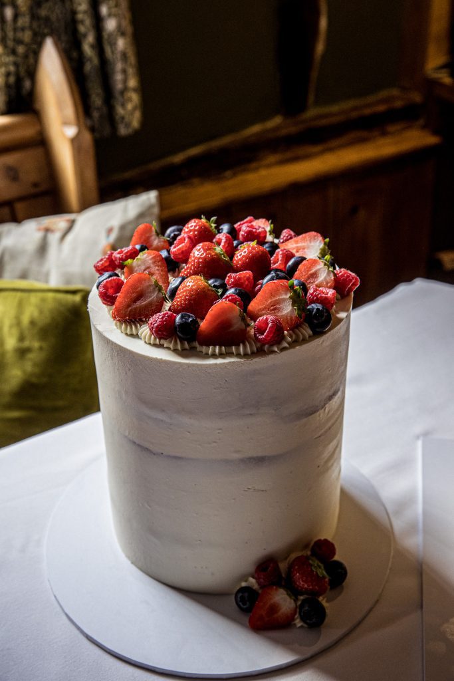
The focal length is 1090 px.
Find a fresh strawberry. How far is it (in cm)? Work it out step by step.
Pixel: (278, 304)
Edge pixels: (252, 300), (304, 308)
Apparent span = √((304 - 252)² + (308 - 300)²) = 53 px
Actual span ≈ 3.6 cm
Distance = focal length · actual span / apparent span = 1090 · 3.6 / 53 = 74.0 cm
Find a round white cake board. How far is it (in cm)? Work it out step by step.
Pixel: (188, 615)
Edge pixels: (52, 588), (381, 590)
Apparent span = √((381 - 52)² + (590 - 588)²) = 329 px
Actual span ≈ 24.3 cm
Distance = focal length · actual span / apparent span = 1090 · 24.3 / 329 = 80.5 cm
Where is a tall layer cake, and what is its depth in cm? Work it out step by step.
Pixel: (219, 445)
Edge pixels: (187, 589), (304, 259)
Apparent span = √((304 - 187)² + (589 - 259)²) = 350 px
Actual span ≈ 24.7 cm
Distance = focal length · actual span / apparent span = 1090 · 24.7 / 350 = 76.9 cm
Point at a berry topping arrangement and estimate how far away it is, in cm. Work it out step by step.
Pixel: (223, 285)
Edge pixels: (96, 285), (357, 285)
Apparent span = 357 - 96 = 261 px
Actual span ≈ 18.6 cm
Distance = focal length · actual span / apparent span = 1090 · 18.6 / 261 = 77.7 cm
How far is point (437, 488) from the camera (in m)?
0.889
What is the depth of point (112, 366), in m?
0.760
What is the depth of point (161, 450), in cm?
75.8
